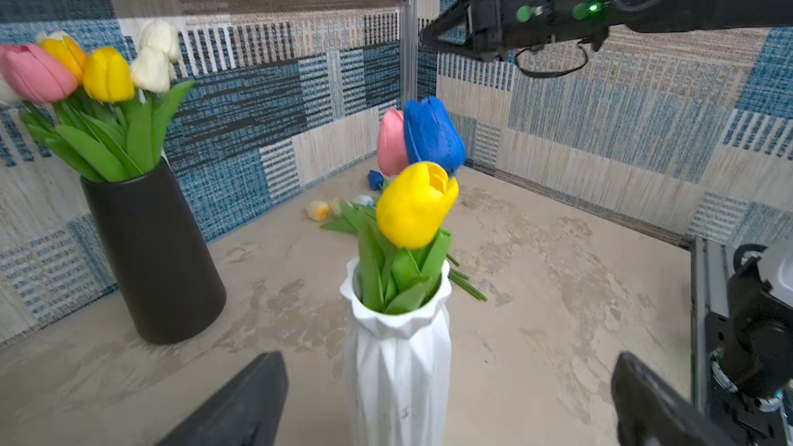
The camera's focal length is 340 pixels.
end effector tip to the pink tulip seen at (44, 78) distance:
0.391 m.
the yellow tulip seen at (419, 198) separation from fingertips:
0.083 m.
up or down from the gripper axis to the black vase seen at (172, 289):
Down.
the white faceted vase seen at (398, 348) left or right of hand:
Left.
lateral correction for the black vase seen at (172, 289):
Left.
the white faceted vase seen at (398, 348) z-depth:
0.212 m.
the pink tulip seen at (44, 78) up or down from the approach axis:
Up.
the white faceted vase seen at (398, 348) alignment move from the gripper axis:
0.027 m left; 0.096 m down.
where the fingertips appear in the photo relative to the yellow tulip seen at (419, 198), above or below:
Below.
